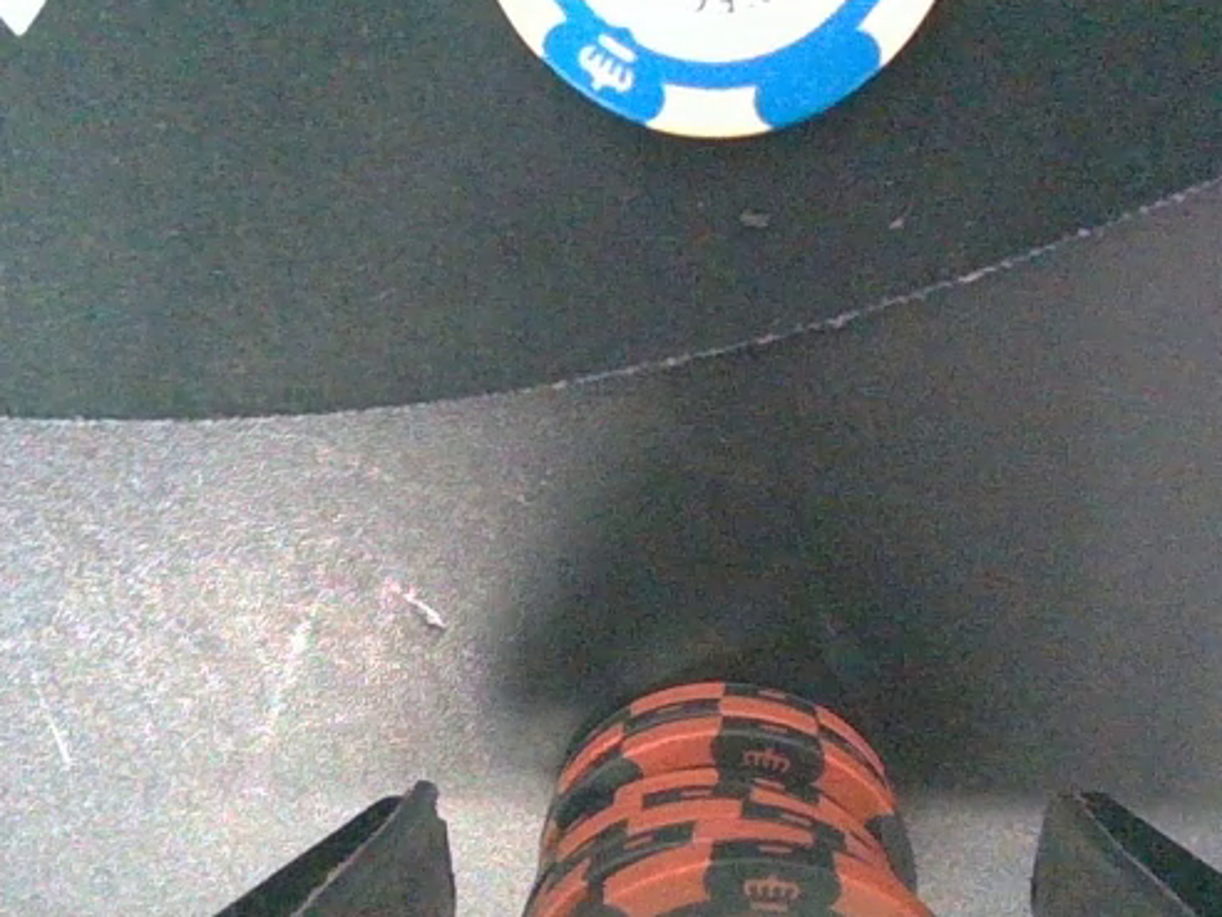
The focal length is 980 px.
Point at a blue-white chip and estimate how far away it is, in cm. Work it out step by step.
Position in the image: (714, 11)
Opposite edges: (512, 23), (920, 23)
Size in the image = 920 − 512 = 408 px
True size ≈ 3.3 cm
Distance = focal length × true size ÷ size in the image = 980 × 3.3 ÷ 408 = 7.9 cm
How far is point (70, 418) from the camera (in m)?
0.10
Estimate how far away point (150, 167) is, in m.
0.09
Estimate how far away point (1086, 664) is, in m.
0.10
